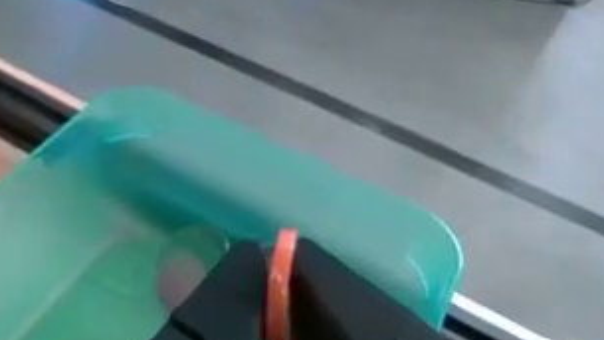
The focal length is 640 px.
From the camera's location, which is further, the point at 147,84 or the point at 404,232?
the point at 147,84

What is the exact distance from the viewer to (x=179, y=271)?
243 mm

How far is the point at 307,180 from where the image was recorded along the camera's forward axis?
21.1cm

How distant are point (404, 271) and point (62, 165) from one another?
4.49 inches

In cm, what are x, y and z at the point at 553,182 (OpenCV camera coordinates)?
(67.7, 3.4, 186.0)

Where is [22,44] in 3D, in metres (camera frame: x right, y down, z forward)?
(-0.800, -0.361, 1.744)

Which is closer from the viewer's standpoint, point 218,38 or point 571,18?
point 218,38

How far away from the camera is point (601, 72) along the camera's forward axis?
2.39m

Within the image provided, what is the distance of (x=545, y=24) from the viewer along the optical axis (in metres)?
2.55

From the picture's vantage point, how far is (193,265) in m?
0.24

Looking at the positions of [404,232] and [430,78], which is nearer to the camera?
[404,232]

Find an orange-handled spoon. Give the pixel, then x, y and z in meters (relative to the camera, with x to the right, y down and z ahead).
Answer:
(282, 297), at (-0.003, 0.018, 0.094)

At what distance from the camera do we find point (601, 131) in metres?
2.10

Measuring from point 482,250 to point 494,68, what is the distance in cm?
83.8

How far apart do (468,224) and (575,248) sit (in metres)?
0.27

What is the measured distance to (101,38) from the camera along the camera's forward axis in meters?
1.86

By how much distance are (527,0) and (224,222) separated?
8.853ft

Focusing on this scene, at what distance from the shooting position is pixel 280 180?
0.21 metres
